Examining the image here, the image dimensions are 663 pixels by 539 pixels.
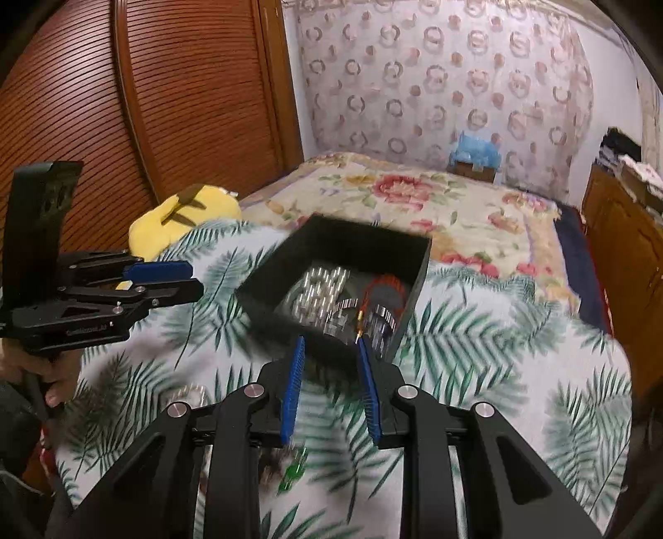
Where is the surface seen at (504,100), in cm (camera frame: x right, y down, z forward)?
(120.4, -123.8, 112.3)

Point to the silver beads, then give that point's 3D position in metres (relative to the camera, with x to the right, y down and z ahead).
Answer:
(323, 285), at (-0.006, 0.006, 0.242)

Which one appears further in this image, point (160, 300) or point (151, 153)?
point (151, 153)

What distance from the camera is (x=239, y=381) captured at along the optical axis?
19.7cm

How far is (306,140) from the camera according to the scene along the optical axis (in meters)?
2.08

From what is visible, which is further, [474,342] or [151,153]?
[151,153]

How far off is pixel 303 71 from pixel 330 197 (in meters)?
1.56

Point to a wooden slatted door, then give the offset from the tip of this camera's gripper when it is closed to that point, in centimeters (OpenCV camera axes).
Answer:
[165,104], offset (-58.5, -66.0, 47.3)

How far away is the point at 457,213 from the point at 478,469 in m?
0.99

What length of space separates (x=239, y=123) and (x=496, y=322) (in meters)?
1.19

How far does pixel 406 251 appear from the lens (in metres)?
0.23

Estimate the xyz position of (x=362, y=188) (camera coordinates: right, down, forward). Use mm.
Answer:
(140, -397, 1062)

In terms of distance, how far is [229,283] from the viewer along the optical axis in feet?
0.95

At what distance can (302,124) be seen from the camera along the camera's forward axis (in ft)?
6.43

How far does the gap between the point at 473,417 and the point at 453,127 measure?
2016mm

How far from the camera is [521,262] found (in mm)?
633

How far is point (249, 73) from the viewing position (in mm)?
850

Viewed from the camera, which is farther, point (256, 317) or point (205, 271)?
point (205, 271)

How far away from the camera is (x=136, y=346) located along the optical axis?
0.23 metres
